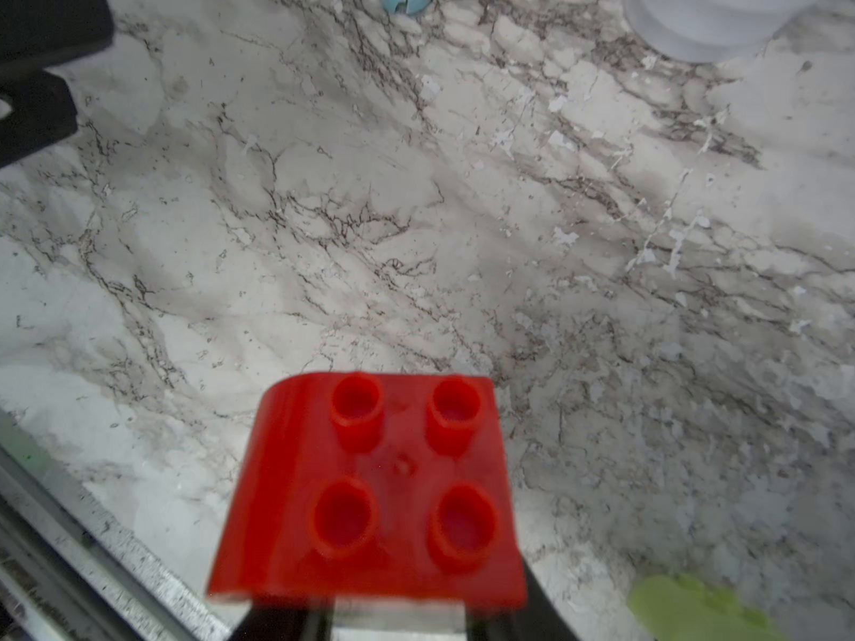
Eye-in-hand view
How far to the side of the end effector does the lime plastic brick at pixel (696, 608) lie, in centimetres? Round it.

13 centimetres right

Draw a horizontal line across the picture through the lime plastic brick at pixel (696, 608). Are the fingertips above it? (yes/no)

Yes

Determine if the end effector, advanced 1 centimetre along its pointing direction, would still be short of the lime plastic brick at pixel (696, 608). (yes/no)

Yes

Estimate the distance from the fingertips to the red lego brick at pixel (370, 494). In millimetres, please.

About 47 millimetres

